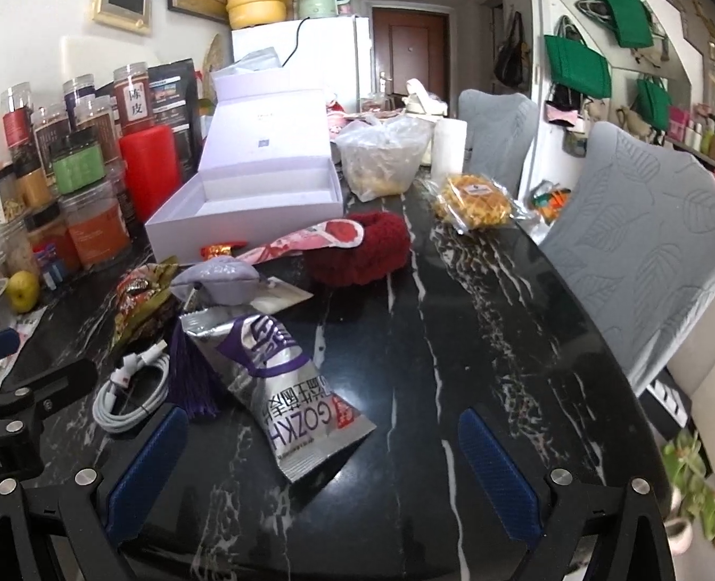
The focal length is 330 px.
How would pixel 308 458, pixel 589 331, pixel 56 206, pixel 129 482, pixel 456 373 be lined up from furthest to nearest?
pixel 56 206 > pixel 589 331 > pixel 456 373 > pixel 308 458 > pixel 129 482

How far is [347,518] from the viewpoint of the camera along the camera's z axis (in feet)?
0.46

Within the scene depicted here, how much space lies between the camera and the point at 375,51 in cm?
319.8

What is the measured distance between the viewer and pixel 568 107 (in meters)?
1.43

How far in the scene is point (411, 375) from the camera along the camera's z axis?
0.723 ft

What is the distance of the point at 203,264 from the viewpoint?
7.92 inches

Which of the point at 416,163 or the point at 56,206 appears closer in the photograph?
the point at 56,206

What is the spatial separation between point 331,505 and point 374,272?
7.90 inches

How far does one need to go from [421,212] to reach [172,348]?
1.236 ft

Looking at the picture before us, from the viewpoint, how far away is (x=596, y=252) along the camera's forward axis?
1.616 feet

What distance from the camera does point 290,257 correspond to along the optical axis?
0.35 metres

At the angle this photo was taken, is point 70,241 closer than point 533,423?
No

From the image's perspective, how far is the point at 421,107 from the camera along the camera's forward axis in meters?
0.60

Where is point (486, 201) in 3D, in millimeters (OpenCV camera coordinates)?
(161, -110, 374)

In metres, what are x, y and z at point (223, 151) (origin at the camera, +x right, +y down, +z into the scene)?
(-0.224, -0.243, 0.495)

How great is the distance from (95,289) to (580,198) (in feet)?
2.78

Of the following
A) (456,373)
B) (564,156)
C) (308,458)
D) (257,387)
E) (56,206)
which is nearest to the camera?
(308,458)

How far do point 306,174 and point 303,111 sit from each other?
0.15 meters

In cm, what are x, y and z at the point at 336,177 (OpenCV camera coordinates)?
(-2.5, -14.5, 40.4)

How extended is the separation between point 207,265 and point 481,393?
20.2 centimetres

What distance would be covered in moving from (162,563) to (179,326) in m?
0.14

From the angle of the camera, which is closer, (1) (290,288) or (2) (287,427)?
(2) (287,427)

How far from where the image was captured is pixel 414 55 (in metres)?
3.18
